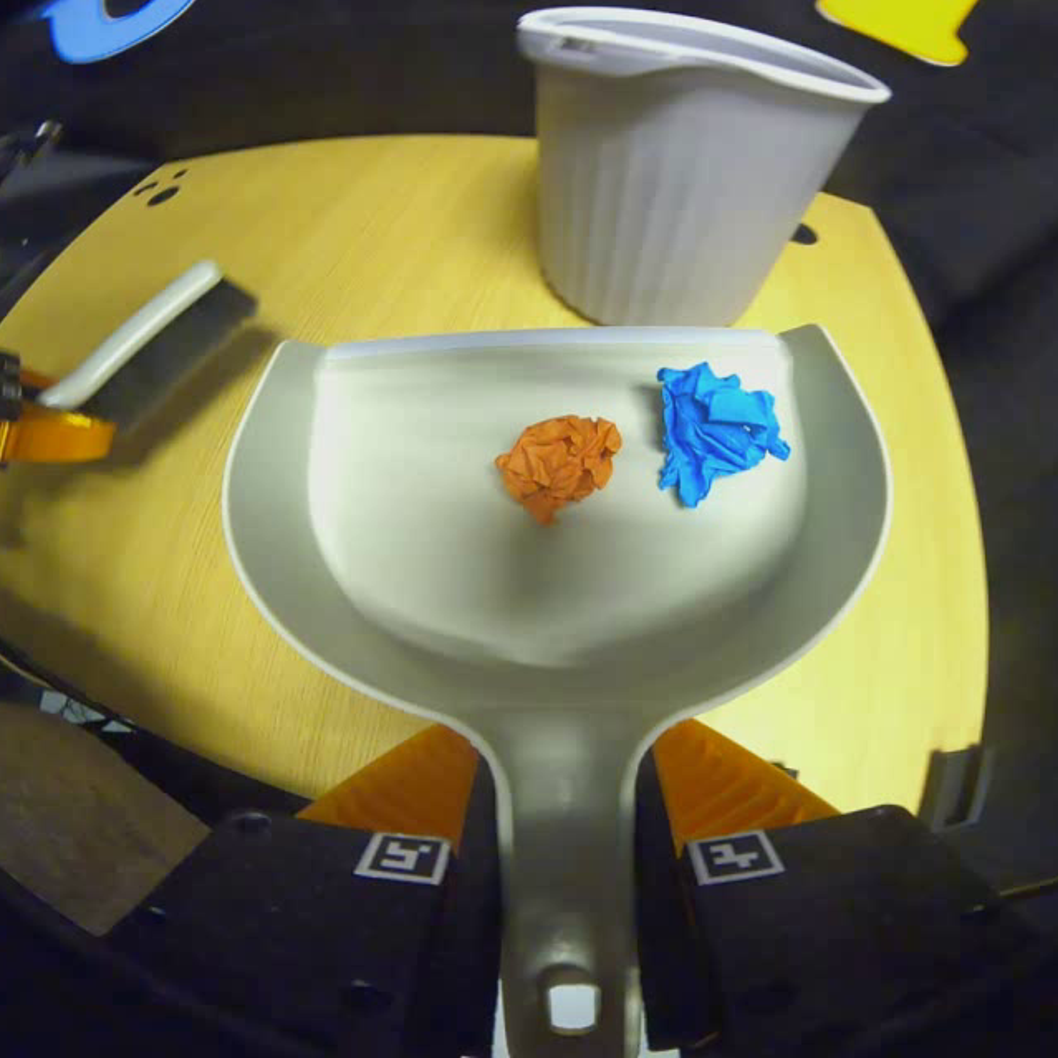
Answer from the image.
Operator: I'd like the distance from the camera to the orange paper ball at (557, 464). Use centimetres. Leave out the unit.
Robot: 18.2
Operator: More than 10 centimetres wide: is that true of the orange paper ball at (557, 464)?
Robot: No.
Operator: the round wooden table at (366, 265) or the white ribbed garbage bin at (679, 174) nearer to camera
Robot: white ribbed garbage bin
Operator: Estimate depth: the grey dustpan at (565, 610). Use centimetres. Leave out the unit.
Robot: 16.6
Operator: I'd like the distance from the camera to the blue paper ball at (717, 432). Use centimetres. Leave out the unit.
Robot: 17.7
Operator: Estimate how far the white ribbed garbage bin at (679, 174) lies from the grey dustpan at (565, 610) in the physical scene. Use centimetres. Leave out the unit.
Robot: 20.7
